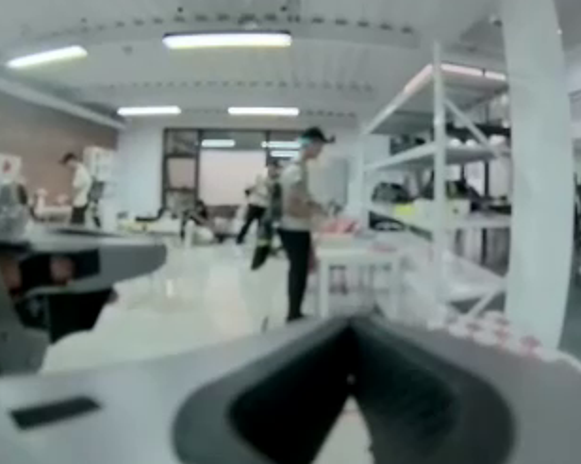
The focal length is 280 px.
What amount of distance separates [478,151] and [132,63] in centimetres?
437.0

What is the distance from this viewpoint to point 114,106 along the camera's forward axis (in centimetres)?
475.4

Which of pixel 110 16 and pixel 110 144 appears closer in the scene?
pixel 110 16

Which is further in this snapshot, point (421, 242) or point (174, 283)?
point (174, 283)

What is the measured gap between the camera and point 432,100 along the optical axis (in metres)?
1.662

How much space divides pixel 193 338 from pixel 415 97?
2516 millimetres

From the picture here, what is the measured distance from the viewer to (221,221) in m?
5.882

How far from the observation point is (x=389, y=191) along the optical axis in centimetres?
277.4

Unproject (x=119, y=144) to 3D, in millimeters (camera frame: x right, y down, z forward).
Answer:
(-3566, -1649, 5418)

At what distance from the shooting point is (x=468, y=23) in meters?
1.593

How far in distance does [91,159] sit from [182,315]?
14.567ft

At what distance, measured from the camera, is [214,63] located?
3.485m

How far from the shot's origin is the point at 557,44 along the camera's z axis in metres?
0.854

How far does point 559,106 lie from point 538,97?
14.7 cm

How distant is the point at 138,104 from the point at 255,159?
2312mm

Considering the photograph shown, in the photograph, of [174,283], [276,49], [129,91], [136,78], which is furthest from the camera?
[129,91]

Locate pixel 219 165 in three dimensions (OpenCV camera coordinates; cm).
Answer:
(-135.8, -122.5, 528.4)

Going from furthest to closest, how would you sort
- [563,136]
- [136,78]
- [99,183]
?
[99,183] > [136,78] > [563,136]

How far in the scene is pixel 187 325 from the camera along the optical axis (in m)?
2.556

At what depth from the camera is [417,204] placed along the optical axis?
1572mm

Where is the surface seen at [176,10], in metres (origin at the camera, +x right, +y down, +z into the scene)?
(-1.220, -2.059, 2.227)

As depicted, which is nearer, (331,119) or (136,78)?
(136,78)

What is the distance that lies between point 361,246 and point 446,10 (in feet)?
6.869
